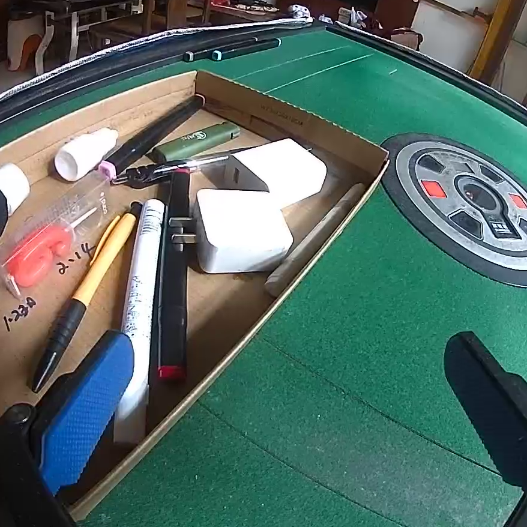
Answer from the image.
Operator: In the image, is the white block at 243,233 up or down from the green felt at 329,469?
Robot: up
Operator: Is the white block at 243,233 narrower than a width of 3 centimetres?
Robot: no
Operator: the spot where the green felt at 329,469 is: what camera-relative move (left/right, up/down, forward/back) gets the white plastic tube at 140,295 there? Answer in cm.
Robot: 9.1 centimetres right, 7.7 centimetres down, 2.6 centimetres back
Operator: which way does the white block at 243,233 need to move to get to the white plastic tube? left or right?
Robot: left
